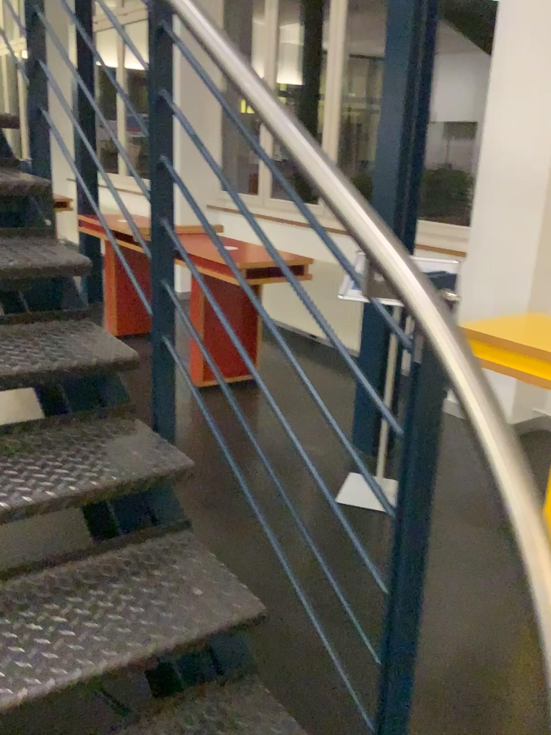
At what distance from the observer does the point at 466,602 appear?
253 cm

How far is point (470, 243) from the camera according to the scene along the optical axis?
426 cm

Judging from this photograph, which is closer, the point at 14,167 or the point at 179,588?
the point at 179,588

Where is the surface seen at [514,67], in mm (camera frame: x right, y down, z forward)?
(1204, -1511, 3750)

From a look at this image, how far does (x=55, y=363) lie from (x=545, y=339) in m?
1.69

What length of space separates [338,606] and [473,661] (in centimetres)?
45

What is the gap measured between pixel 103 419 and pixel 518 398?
3.12 meters

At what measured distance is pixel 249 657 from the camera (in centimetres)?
149

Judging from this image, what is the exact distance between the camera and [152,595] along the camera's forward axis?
138 cm

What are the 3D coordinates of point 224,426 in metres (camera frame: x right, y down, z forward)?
(-0.28, 0.32, 4.03)

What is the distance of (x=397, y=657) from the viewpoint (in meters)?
1.15

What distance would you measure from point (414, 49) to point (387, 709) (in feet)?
9.45

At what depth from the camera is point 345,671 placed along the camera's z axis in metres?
2.11

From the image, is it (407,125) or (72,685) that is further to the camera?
(407,125)

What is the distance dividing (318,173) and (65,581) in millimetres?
917

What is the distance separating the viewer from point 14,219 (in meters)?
2.16

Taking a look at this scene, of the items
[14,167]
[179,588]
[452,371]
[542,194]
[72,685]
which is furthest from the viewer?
[542,194]

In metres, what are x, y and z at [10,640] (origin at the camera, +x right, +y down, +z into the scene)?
(-0.46, 0.47, 1.25)

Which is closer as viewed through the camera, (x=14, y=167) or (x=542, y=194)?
(x=14, y=167)

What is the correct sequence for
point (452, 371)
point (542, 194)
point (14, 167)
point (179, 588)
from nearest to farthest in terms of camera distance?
point (452, 371) < point (179, 588) < point (14, 167) < point (542, 194)

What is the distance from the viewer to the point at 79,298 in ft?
6.58

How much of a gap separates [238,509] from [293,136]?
231 centimetres

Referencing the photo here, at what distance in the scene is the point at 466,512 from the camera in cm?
312
